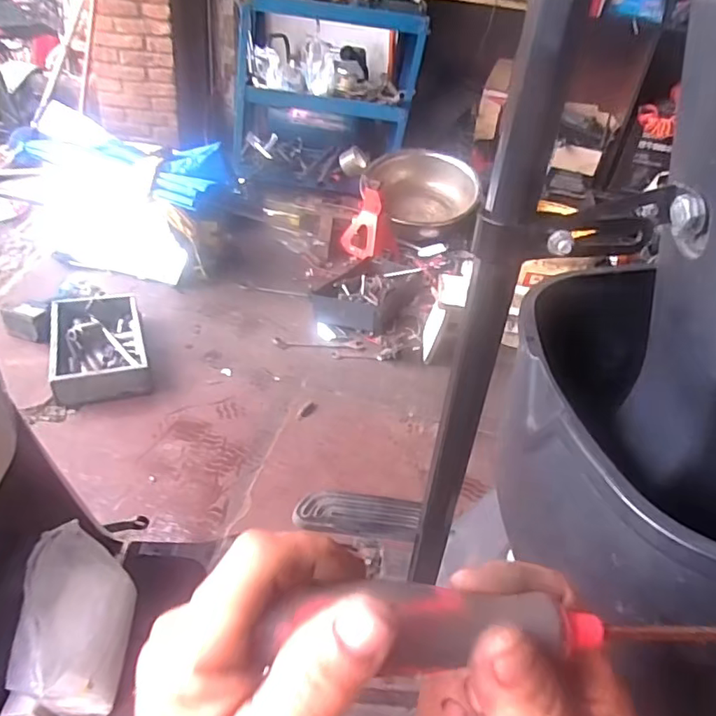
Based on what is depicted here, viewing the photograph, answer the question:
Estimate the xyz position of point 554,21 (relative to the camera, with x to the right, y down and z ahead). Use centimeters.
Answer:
(7.2, -12.4, 20.9)

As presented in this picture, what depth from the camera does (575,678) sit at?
18.9cm

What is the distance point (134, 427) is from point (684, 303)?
43.97 inches

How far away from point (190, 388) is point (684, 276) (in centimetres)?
118.8

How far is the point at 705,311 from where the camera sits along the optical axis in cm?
27.3

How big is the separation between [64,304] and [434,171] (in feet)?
4.670

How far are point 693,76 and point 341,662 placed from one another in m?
0.273

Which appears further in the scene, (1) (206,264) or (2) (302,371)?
(1) (206,264)

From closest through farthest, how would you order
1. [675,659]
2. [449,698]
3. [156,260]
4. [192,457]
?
[449,698], [675,659], [192,457], [156,260]

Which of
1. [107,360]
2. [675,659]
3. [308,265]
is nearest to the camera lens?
[675,659]

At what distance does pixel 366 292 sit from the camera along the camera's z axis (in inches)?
64.65

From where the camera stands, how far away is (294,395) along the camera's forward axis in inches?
53.84

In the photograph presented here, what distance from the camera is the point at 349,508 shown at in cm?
71.2

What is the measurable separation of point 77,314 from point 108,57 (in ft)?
4.645

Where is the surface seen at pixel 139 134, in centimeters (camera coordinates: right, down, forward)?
(-101.3, -103.0, 257.9)

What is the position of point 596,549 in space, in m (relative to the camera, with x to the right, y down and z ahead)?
(0.129, 0.104, 0.299)

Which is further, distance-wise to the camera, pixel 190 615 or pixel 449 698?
pixel 449 698

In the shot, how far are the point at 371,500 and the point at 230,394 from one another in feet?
2.285

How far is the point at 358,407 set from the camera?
4.496ft

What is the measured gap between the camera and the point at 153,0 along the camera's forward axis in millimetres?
2206

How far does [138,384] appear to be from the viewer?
1.265m

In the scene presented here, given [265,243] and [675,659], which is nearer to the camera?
[675,659]

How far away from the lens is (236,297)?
1.719m
